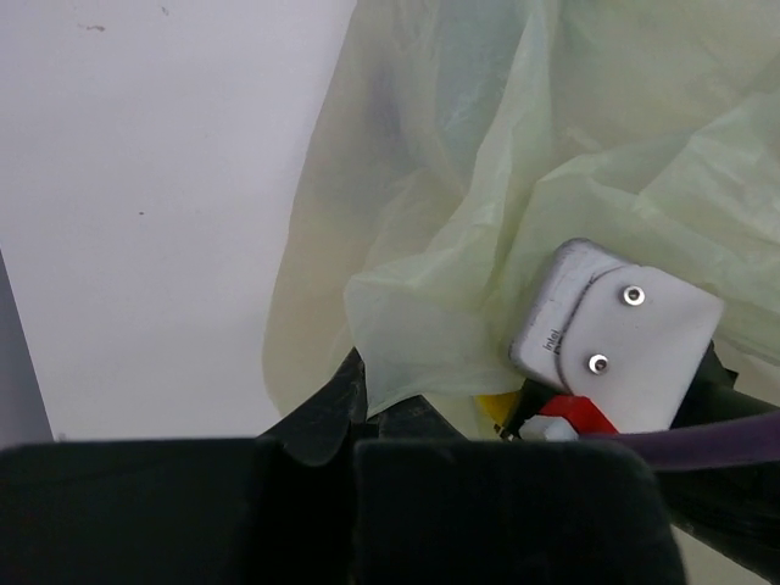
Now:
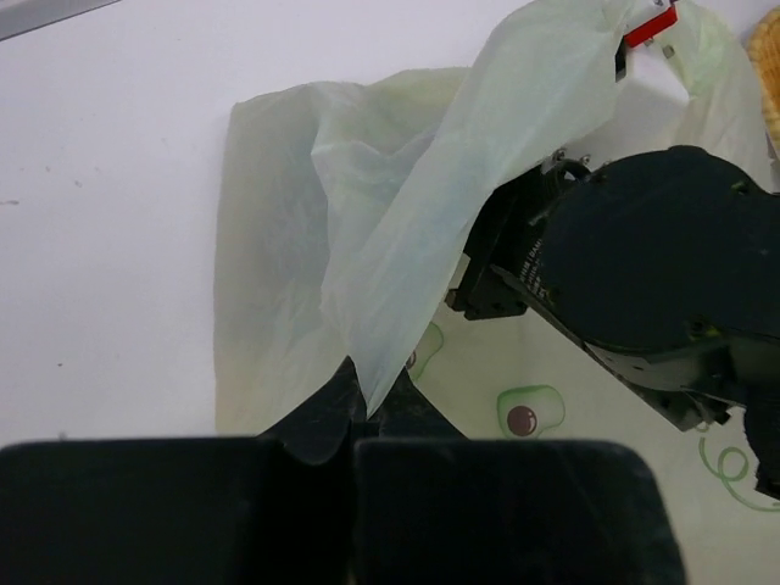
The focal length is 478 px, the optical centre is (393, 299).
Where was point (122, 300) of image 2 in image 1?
[206, 151]
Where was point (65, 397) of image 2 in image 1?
[145, 248]
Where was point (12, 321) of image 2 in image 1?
[98, 161]
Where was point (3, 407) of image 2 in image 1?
[89, 249]
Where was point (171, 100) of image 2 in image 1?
out of view
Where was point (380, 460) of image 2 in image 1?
on the gripper
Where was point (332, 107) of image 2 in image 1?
out of view
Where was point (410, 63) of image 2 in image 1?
out of view
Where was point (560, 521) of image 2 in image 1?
on the gripper
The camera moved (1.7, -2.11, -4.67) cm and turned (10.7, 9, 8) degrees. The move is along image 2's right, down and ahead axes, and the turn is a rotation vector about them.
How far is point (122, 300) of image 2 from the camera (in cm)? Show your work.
Match in image 1: (206, 151)
Lens distortion: small
Without the rotation = (206, 151) rotated by (-10.7, -9, -8) degrees = (108, 270)
Shift in y = 270 - 300 = -30 px
Pixels from centre = 270 - 299 = -29 px
Depth = (focal length · move down - pixels from centre · move ahead) / shift = (478 · (-2.11) - (-29) · (-4.67)) / (-30) = (-1008.58 - 135.43) / (-30) = -1144.01 / (-30) = 38.1 cm
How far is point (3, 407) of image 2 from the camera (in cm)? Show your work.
Match in image 1: (89, 249)
Lens distortion: small
Without the rotation = (89, 249) rotated by (-10.7, -9, -8) degrees = (-30, 392)
Shift in x = -30 - 3 = -33 px
Pixels from centre = -30 - 393 = -423 px
Depth = (focal length · move right - pixels from centre · move ahead) / shift = (478 · 1.7 - (-423) · (-4.67)) / (-33) = (812.6 - 1975.41) / (-33) = -1162.81 / (-33) = 35.2 cm
